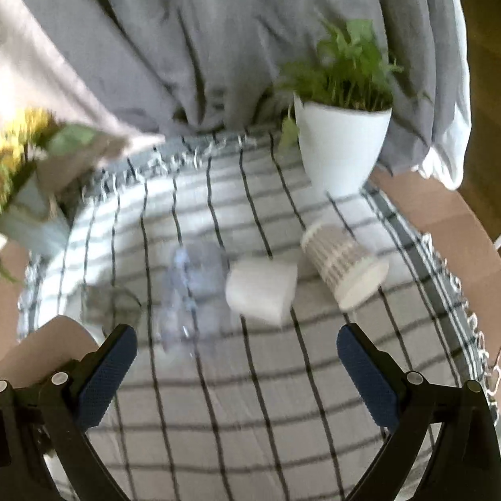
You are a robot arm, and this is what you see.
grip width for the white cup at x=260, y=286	68 mm
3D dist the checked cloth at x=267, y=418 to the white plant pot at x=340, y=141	332 mm
